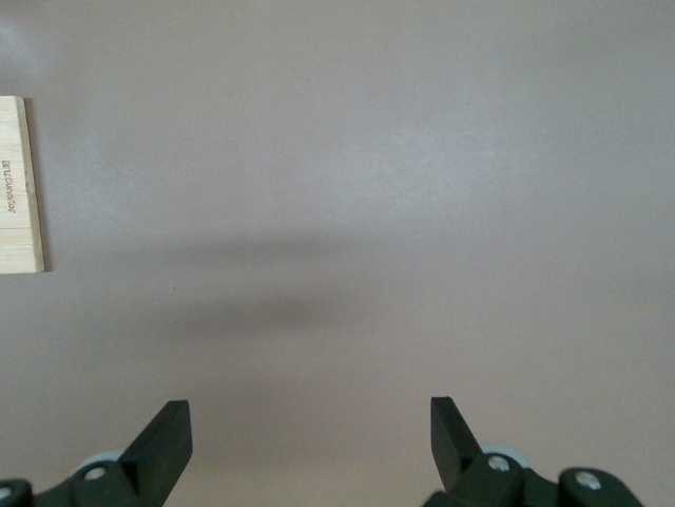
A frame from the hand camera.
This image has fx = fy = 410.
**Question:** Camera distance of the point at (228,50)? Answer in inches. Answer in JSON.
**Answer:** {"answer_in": 21.2}

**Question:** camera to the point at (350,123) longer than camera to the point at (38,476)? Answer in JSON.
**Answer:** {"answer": false}

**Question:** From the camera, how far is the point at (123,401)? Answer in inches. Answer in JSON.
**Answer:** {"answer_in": 24.3}

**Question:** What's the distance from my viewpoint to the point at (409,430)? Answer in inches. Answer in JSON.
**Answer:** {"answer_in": 23.8}

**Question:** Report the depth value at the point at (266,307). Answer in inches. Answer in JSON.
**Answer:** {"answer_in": 23.1}

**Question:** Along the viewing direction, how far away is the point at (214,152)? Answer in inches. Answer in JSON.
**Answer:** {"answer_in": 22.0}

